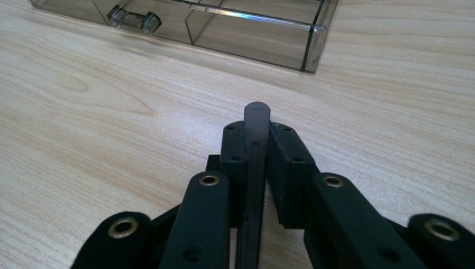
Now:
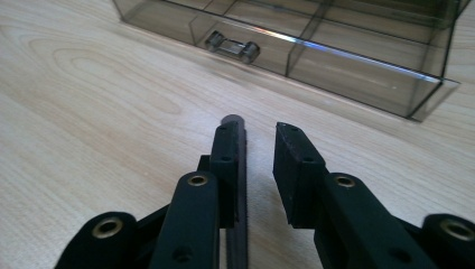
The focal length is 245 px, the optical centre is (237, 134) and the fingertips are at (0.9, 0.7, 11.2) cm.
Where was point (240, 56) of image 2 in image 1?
[141, 28]
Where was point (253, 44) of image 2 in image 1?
[152, 14]
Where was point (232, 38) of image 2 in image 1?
[132, 11]
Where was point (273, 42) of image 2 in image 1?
[174, 10]
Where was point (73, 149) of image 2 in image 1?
out of view
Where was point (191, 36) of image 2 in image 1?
[100, 15]
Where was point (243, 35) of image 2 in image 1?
[145, 6]
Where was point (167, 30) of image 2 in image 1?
[79, 12]
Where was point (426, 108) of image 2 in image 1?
[310, 57]
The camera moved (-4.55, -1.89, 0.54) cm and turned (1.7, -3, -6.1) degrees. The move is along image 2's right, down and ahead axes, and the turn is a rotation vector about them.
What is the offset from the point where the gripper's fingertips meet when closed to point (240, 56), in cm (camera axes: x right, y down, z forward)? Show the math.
Match in image 1: (141, 28)
Lens distortion: small
With the camera's turn undone = (141, 28) rotated by (-1.7, 3, 6.1) degrees = (168, 30)
Disparity in x = 168 − 240 = -72 px
Pixels from centre = 168 − 237 = -69 px
Depth = (focal length × move right − pixels from centre × move ahead) ÷ disparity = (245 × (-4.55) − (-69) × 0.54) ÷ (-72) = (-1114.75 − (-37.26)) ÷ (-72) = -1077.49 ÷ (-72) = 15.0 cm
Right of the camera = (x − centre x) × depth ÷ focal length = (240 − 237) × 15.0 ÷ 245 = 0.2 cm
Down from the camera = (y − centre y) × depth ÷ focal length = (56 − 134) × 15.0 ÷ 245 = -4.8 cm
From the fingertips = (right, down, depth) − fingertips = (0.2, -4.8, 15.0) − (0.9, 0.7, 11.2) = (-0.7, -5.5, 3.8) cm
Between the fingers? no
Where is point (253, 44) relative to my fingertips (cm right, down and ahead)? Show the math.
Match in image 1: (152, 14)
Lens distortion: small
With the camera's turn undone = (152, 14) rotated by (-1.7, 3, 6.1) degrees = (180, 17)
Disparity in x = 180 − 253 = -73 px
Pixels from centre = 180 − 237 = -57 px
Depth = (focal length × move right − pixels from centre × move ahead) ÷ disparity = (245 × (-4.55) − (-57) × 0.54) ÷ (-73) = (-1114.75 − (-30.78)) ÷ (-73) = -1083.97 ÷ (-73) = 14.8 cm
Right of the camera = (x − centre x) × depth ÷ focal length = (253 − 237) × 14.8 ÷ 245 = 1.0 cm
Down from the camera = (y − centre y) × depth ÷ focal length = (44 − 134) × 14.8 ÷ 245 = -5.4 cm
From the fingertips = (right, down, depth) − fingertips = (1.0, -5.4, 14.8) − (0.9, 0.7, 11.2) = (0.1, -6.1, 3.6) cm
Between the fingers? no
